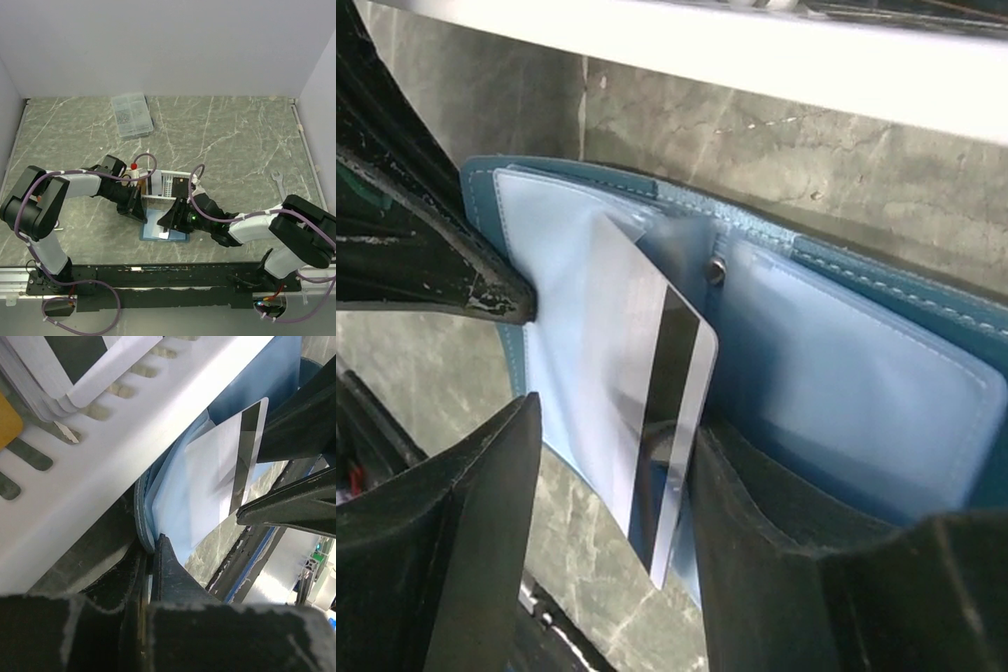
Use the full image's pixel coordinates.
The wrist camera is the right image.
Please estimate how far the pale grey credit card @ column 632, row 350 lies ahead of the gripper tips along its pointing axis.
Approximately 0.3 inches
How close are the fingertips to the teal-blue card holder @ column 925, row 392, distance-wise?
Approximately 2.9 inches
Where is the pale grey credit card @ column 632, row 350 left-right relative to the gripper fingers, and how far?
0.2 inches right
